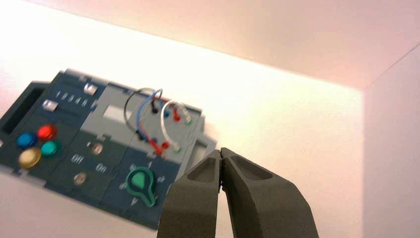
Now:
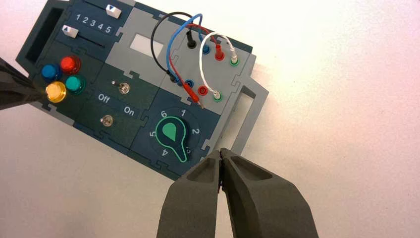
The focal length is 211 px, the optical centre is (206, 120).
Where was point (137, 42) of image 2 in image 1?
[110, 111]
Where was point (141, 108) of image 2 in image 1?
[113, 165]
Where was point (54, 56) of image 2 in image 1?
[31, 127]
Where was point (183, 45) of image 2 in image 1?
[148, 112]
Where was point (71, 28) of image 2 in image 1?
[50, 103]
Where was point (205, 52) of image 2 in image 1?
[165, 116]
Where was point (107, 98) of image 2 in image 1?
[81, 158]
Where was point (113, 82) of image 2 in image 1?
[87, 144]
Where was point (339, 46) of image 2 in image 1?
[265, 106]
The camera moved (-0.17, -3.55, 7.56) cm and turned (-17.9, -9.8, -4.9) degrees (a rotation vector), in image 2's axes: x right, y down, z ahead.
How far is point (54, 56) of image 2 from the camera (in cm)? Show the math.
Same point in image 1: (31, 127)
Lens distortion: small
With the camera's turn undone = (31, 127) rotated by (17.9, 9.8, 4.9) degrees = (81, 50)
Shift in x = 81 - 54 = 27 px
Pixels from centre = 81 - 206 = -125 px
Depth = (focal length * move right - pixels from centre * move ahead) / shift = (211 * (-0.17) - (-125) * 7.56) / 27 = (-35.87 - (-945)) / 27 = 909.13 / 27 = 33.7 cm
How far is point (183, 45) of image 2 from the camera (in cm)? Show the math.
Same point in image 1: (148, 112)
Lens distortion: small
With the camera's turn undone = (148, 112) rotated by (17.9, 9.8, 4.9) degrees = (187, 41)
Shift in x = 187 - 183 = 4 px, too small to triangulate
Depth ≈ 31.4 cm
